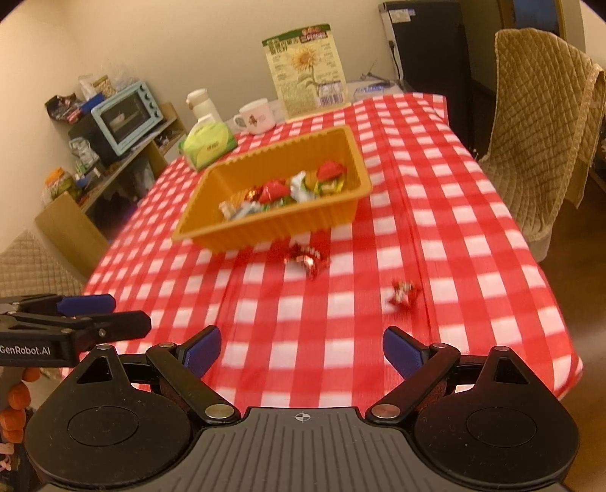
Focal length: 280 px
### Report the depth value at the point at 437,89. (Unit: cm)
87.7 cm or so.

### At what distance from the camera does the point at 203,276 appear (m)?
Somewhere near 0.397 m.

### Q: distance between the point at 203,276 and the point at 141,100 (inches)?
I get 56.7 in.

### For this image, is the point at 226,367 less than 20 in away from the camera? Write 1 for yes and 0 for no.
1

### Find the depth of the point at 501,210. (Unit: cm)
Maybe 30.2 cm.

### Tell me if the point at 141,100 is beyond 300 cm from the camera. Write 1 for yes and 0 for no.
0

